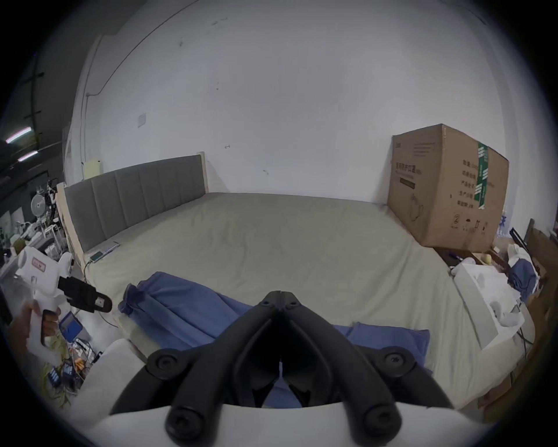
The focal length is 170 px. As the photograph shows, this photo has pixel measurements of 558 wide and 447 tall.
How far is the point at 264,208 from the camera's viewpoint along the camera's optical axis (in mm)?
932

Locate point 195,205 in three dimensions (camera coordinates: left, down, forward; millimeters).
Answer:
(571, -124, 1042)

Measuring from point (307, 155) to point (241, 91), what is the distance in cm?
75.7

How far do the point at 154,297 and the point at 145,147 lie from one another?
7.197 feet

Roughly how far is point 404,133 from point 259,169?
3.447 ft

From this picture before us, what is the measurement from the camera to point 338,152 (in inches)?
40.60

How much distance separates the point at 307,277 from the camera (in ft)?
1.34

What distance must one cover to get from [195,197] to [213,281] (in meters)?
1.11

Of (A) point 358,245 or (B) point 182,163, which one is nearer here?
(A) point 358,245

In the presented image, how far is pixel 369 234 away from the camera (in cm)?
61.7

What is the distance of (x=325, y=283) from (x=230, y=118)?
1.36m

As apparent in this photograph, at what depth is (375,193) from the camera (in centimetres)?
105.3

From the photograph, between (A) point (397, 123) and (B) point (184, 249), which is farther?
(A) point (397, 123)

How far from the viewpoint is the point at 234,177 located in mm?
1337

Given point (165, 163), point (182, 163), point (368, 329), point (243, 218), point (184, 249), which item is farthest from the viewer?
point (182, 163)

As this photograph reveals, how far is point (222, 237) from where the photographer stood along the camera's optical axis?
61.6 cm

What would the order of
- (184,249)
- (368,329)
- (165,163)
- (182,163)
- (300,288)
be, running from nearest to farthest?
1. (368,329)
2. (300,288)
3. (184,249)
4. (165,163)
5. (182,163)

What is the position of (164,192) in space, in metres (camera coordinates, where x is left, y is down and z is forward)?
(0.799, -0.218, 0.972)

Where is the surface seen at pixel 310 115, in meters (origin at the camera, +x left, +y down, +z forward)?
(-0.222, -0.747, 0.983)

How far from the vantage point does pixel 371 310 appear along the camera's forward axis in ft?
0.96

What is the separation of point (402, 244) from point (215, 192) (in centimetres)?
145.7

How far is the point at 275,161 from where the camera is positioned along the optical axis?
1.19m
